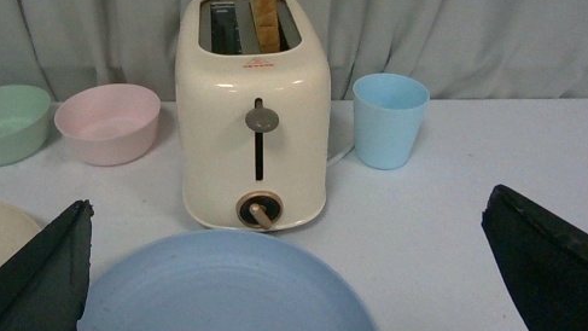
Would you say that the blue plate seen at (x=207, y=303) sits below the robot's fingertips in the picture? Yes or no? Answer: Yes.
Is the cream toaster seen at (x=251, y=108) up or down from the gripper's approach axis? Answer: For pointing at the cream toaster seen at (x=251, y=108), the required vertical shift in the tool frame is down.
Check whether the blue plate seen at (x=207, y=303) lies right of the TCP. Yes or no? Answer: No
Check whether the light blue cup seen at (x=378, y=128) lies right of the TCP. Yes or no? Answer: Yes
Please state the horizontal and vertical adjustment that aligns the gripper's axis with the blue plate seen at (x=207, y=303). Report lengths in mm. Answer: The in-plane displacement from the gripper axis to the blue plate seen at (x=207, y=303) amounts to 26 millimetres to the left and 252 millimetres down.
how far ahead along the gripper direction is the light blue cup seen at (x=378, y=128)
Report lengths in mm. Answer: Close to 324 millimetres.
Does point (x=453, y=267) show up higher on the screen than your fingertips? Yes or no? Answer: No.
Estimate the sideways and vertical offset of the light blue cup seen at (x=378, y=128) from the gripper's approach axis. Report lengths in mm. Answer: Move the gripper 139 millimetres to the right and 200 millimetres down.
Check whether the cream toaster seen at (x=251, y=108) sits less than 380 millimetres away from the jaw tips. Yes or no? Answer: Yes
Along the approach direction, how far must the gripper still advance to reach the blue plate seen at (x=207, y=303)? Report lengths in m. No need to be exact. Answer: Still 0.16 metres.
